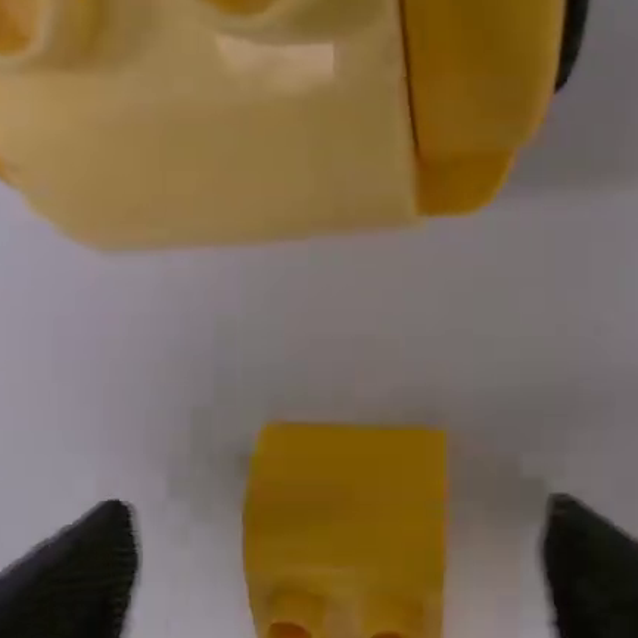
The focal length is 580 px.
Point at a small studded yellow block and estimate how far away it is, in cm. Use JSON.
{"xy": [346, 498], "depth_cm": 8.3}
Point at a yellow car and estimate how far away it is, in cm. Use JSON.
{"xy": [215, 151], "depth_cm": 4.3}
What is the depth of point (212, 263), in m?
0.089
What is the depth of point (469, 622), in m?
0.118
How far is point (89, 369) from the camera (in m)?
0.103
